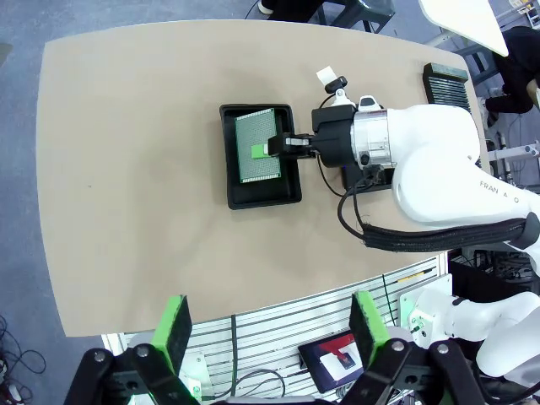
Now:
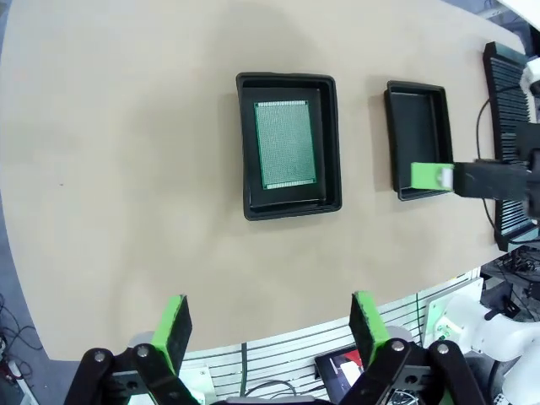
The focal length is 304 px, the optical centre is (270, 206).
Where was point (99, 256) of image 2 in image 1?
[116, 240]
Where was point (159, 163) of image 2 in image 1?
[165, 169]
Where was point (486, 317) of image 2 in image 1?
[454, 303]
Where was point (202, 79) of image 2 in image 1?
[195, 110]
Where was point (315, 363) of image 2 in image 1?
[299, 352]
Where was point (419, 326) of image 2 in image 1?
[393, 319]
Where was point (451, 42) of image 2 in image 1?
[391, 69]
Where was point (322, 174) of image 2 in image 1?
[285, 174]
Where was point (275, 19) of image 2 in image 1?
[246, 64]
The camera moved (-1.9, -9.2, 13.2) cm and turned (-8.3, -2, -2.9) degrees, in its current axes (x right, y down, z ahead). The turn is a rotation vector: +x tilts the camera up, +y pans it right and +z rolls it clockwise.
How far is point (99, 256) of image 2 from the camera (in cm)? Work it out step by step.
Match in image 1: (116, 240)
Lens distortion: too large to triangulate
Depth by eye ≈ 36.9 cm
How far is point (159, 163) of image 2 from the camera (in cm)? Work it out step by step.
Match in image 1: (165, 169)
Lens distortion: small
With the camera's turn undone = (165, 169) rotated by (8.3, 2, 2.9) degrees = (177, 119)
Parallax in y = 119 − 163 = -44 px
Pixels from centre = 119 − 206 = -87 px
Depth = (focal length × move down − pixels from centre × move ahead) / parallax = (304 × (-9.2) − (-87) × 13.2) / (-44) = (-2796.8 − (-1148.4)) / (-44) = -1648.4 / (-44) = 37.5 cm
